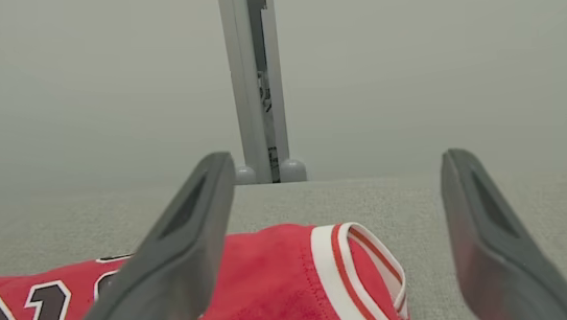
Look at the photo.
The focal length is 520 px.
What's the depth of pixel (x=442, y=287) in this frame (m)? 0.306 meters
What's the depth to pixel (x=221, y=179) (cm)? 9.9 centimeters
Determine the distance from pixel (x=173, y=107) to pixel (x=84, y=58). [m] 0.132 meters
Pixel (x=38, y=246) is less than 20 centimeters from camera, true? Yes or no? no
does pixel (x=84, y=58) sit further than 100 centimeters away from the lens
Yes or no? no
